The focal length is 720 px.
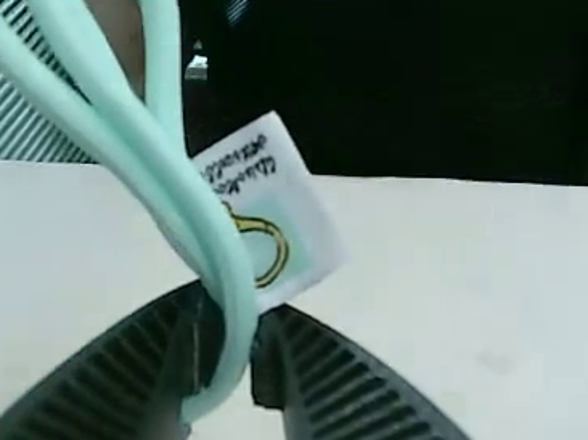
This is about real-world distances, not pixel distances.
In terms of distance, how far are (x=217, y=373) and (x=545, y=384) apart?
0.264 m

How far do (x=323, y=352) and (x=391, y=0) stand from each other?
0.463 m

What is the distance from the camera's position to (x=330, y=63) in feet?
1.991

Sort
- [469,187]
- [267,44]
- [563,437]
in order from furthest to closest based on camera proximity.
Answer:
[267,44], [469,187], [563,437]

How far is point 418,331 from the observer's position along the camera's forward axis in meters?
0.381

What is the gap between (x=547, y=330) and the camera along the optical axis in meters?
0.372

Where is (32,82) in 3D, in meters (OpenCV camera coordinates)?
(-0.039, -0.021, 0.108)

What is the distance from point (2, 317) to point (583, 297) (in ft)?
1.067

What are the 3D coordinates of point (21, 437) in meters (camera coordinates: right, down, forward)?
(-0.034, 0.027, 0.091)

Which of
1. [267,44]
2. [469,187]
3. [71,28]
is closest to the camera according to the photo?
[71,28]

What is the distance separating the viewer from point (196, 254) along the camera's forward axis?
124 mm

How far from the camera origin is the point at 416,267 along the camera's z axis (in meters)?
0.411

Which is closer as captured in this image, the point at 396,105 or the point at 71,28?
the point at 71,28

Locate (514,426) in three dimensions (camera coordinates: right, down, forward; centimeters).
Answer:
(10.0, 9.4, 33.8)

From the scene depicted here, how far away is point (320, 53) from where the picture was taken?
1.967ft

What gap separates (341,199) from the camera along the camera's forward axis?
45.6cm

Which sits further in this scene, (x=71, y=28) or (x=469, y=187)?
(x=469, y=187)

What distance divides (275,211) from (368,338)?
0.861 feet

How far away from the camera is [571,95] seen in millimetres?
629

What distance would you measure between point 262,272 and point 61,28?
2.16 inches

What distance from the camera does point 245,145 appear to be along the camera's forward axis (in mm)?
128
